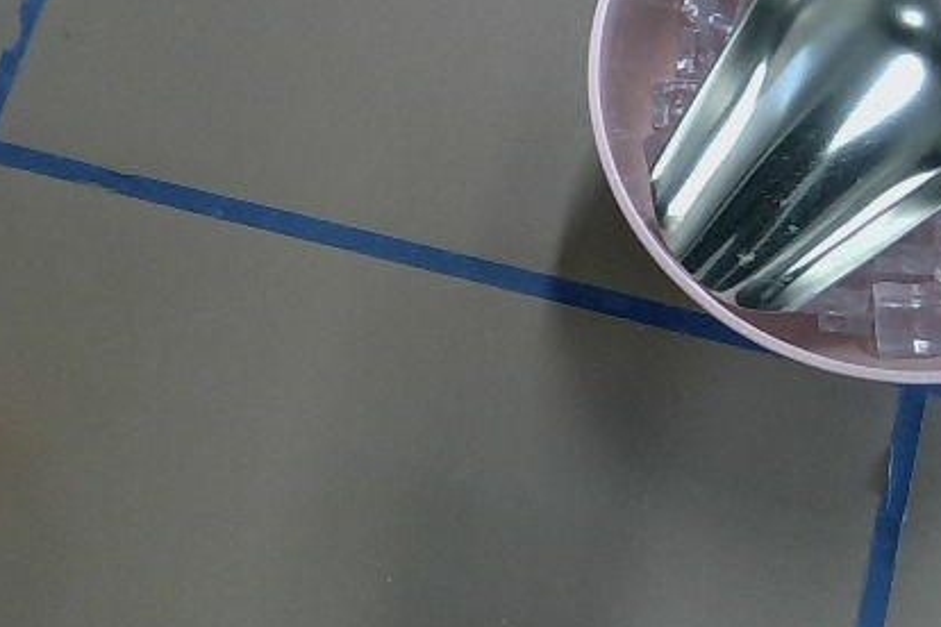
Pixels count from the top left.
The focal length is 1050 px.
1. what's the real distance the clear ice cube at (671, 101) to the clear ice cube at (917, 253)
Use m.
0.105
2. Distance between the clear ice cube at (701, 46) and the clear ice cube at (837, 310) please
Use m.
0.113
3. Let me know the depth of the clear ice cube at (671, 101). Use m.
0.396
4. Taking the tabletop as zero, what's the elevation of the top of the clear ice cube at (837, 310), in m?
0.054
